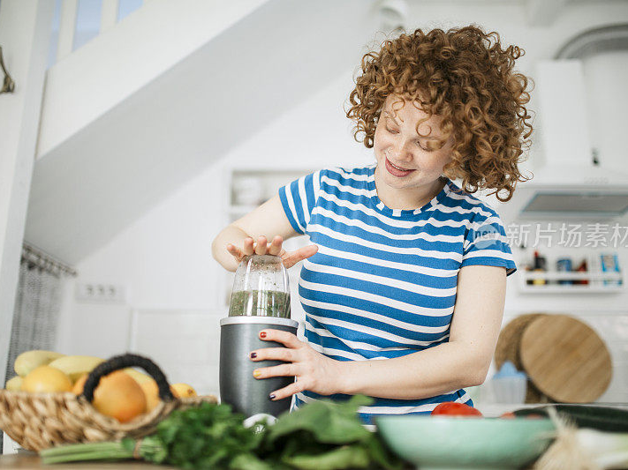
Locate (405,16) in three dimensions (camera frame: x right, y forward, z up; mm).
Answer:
(514, 3034, 1224)

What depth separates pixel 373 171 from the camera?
1.21m

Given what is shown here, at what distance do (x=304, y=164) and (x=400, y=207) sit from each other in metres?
2.13

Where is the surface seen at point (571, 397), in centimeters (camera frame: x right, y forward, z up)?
(124, 261, -78)

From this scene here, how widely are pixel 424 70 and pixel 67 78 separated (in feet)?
4.06

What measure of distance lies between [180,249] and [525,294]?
6.42 feet

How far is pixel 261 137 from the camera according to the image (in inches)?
129

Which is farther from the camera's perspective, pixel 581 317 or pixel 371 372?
pixel 581 317

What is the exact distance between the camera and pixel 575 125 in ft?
9.92

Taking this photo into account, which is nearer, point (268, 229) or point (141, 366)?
point (141, 366)

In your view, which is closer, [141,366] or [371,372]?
[141,366]

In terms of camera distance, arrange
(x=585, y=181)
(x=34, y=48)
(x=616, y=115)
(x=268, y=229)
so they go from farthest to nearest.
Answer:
(x=616, y=115), (x=585, y=181), (x=34, y=48), (x=268, y=229)

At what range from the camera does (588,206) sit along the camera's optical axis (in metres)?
2.92

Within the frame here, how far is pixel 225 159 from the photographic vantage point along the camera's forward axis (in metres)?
3.23

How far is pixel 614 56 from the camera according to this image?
3.37 meters

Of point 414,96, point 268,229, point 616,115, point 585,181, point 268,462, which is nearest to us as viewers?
point 268,462

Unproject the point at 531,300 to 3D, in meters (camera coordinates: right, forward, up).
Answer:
(1.21, 3.03, -0.36)

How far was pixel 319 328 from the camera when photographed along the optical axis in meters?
1.13

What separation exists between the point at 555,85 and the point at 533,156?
419 millimetres

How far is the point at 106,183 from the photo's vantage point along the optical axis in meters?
2.32

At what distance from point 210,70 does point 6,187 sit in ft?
3.36

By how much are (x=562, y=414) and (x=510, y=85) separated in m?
0.68

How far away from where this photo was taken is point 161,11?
1.81 m
